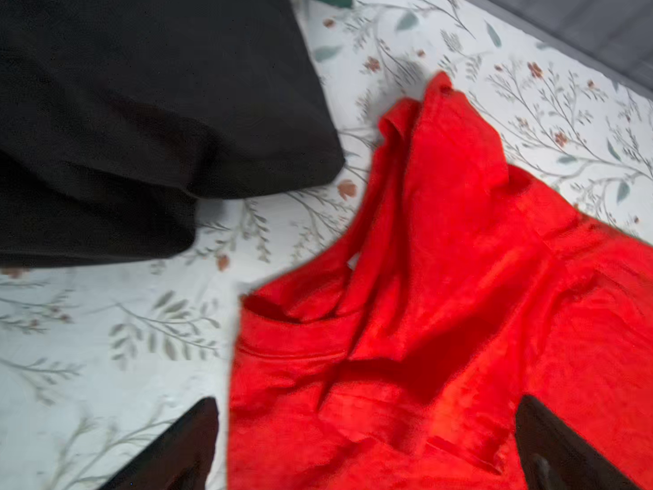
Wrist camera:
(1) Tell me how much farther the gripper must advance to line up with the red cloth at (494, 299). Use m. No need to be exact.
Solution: 0.13
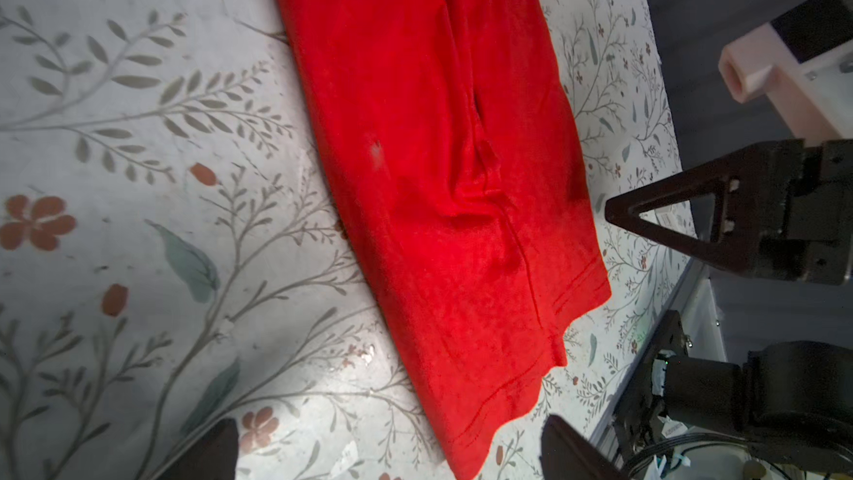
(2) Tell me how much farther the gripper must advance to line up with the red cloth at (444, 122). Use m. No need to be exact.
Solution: 0.14
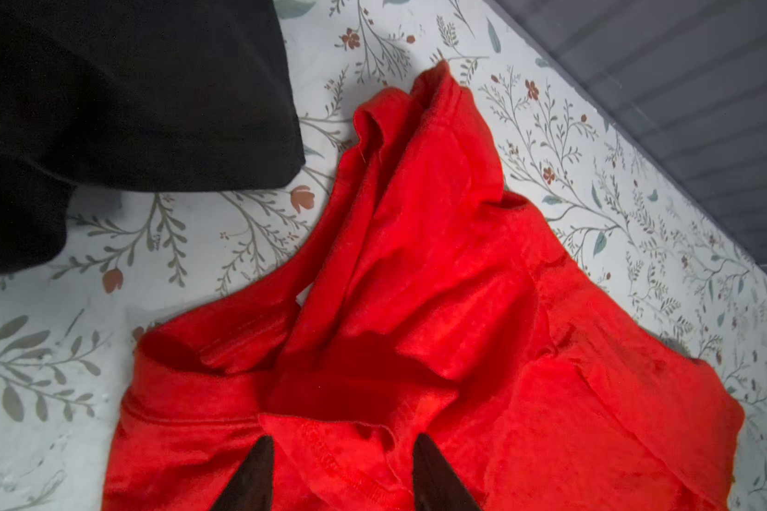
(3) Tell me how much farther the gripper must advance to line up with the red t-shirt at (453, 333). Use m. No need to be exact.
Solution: 0.11
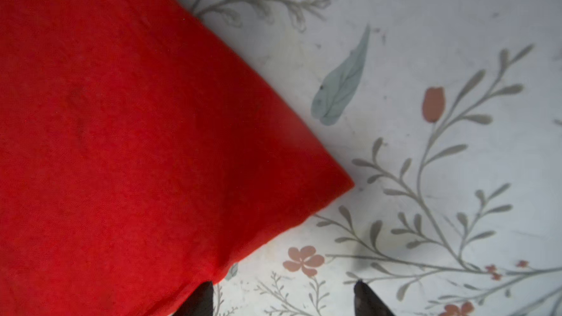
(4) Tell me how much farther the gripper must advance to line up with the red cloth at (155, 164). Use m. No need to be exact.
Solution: 0.03
